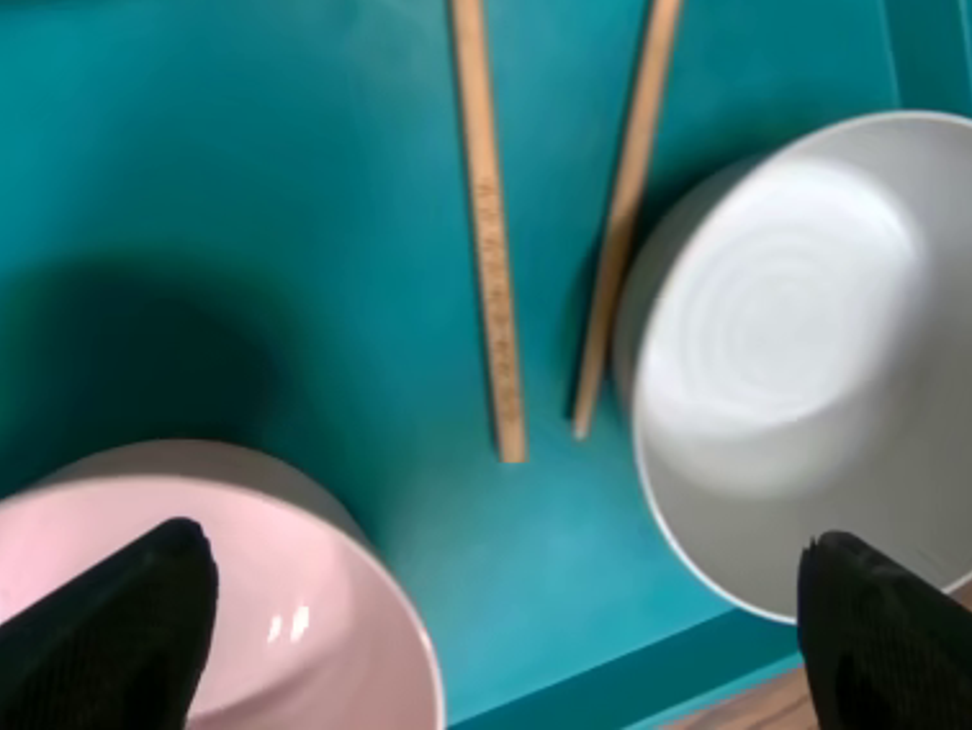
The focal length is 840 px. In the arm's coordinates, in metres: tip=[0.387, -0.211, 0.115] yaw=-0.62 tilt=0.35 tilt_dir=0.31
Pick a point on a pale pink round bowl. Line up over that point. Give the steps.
Pale pink round bowl: at (322, 654)
Going straight down, the gripper lands at: (407, 325)
Error right in the picture ≈ -0.022 m
Error up in the picture ≈ -0.082 m
Picture right, in the arm's axes = (cos(yaw), sin(yaw)) = (cos(-0.62), sin(-0.62)) = (0.814, -0.581)
Picture up, in the arm's axes = (-sin(yaw), cos(yaw)) = (0.581, 0.814)
Move = error right × picture right + error up × picture up = -0.022 × (0.814, -0.581) + (-0.082) × (0.581, 0.814) = (-0.066, -0.054) m
New position = tip + move = (0.387, -0.211) + (-0.066, -0.054) = (0.321, -0.265) m
Distance to move = √((-0.066)² + (-0.054)²) = 0.085 m
Lined up already (within 0.02 m)? 0.085 ≥ 0.02, so no
